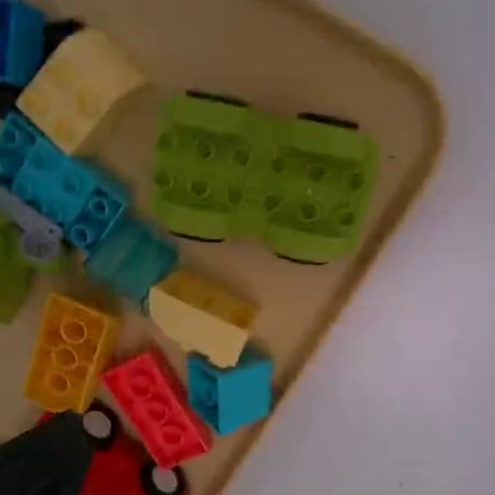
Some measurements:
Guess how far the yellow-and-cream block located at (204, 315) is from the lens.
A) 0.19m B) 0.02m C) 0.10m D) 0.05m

A) 0.19m

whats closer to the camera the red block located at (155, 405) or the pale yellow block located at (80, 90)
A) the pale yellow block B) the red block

A) the pale yellow block

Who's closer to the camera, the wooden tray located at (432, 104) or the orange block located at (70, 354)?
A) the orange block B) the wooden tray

B) the wooden tray

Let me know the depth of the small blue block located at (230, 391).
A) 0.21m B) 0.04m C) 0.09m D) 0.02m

A) 0.21m

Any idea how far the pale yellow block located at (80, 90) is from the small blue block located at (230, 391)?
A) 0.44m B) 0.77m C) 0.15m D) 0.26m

C) 0.15m

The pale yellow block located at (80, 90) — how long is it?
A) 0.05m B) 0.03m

A) 0.05m

